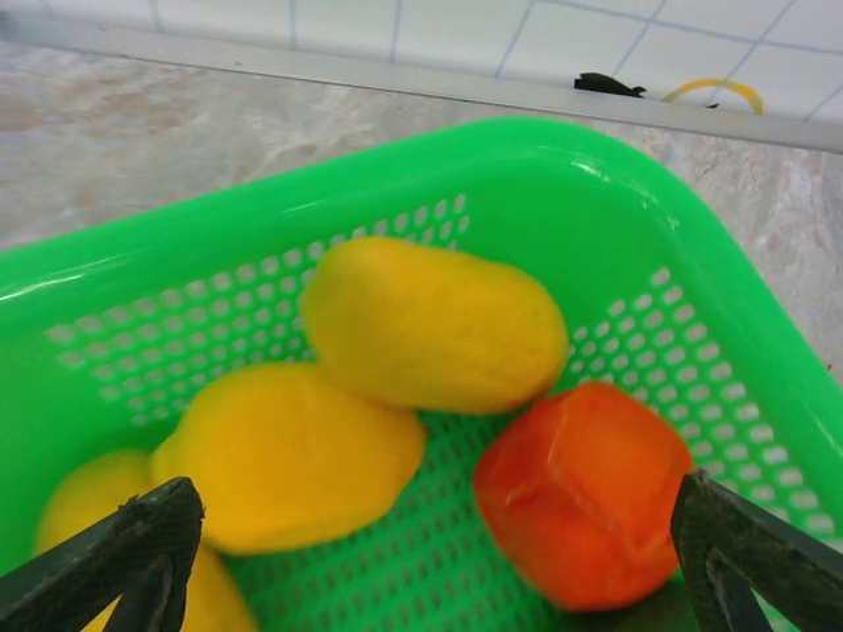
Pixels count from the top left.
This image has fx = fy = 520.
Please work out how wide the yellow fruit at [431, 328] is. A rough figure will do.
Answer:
5 centimetres
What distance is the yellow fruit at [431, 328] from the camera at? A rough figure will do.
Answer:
15 centimetres
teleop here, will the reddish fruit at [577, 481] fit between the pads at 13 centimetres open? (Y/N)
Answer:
Y
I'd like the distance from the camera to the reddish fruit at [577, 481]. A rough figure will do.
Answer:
16 centimetres
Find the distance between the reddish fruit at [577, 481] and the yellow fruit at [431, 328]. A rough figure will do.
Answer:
7 centimetres
